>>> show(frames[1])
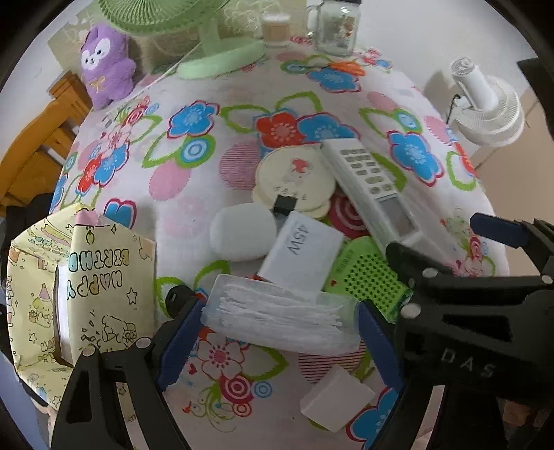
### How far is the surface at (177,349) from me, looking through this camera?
7.5 centimeters

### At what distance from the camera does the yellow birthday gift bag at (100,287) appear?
9.7 centimeters

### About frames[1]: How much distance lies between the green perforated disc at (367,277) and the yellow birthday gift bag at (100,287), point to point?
19.6 centimeters

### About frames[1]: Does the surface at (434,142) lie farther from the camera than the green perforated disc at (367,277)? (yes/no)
Yes

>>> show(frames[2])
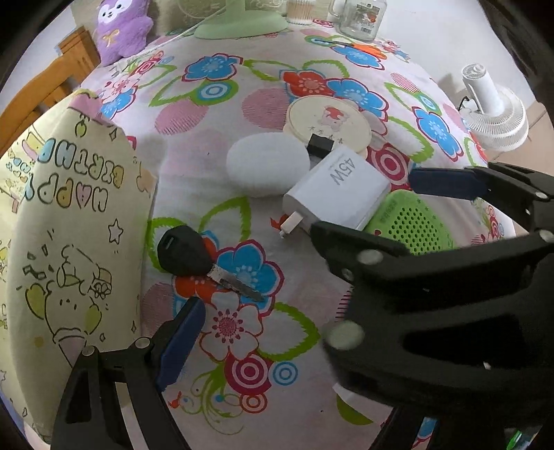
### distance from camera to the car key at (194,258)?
12.1 centimeters

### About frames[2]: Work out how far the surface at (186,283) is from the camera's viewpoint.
12.1 centimeters

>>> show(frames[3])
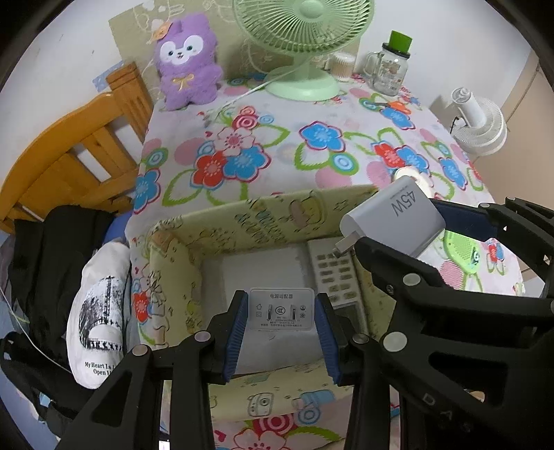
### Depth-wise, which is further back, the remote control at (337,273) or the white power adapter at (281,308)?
The remote control

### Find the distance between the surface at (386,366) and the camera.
4.8 centimeters

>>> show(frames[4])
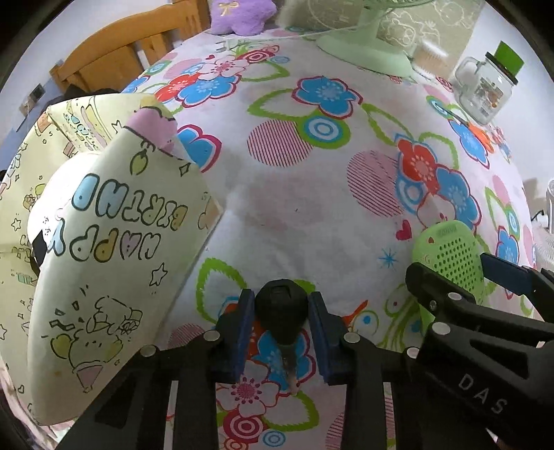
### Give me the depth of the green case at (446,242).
11.0 centimeters

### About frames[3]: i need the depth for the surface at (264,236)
20.1 centimeters

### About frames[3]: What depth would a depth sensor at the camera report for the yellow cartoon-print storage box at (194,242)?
18.7 centimeters

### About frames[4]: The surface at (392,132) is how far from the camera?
15.9 centimeters

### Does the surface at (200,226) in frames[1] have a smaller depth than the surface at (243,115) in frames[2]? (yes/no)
No

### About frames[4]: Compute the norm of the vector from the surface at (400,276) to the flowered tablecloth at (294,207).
8.3 centimeters

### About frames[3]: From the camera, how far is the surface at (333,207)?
18.2 centimeters

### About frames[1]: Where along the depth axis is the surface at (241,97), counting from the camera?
23.9 centimeters

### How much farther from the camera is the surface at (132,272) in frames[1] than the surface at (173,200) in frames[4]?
4.8 centimeters

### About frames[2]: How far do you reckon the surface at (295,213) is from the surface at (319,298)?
5.3 centimeters

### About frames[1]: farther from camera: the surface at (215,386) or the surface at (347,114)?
The surface at (347,114)

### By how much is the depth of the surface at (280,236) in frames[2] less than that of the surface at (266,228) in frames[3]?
5.8 centimeters

